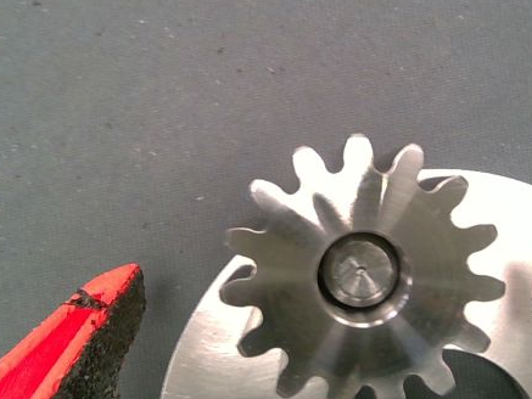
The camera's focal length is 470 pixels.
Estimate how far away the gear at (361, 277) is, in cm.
8.8
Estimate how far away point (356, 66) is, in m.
0.13
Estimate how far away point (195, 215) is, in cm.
12.2
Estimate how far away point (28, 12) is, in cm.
12.3
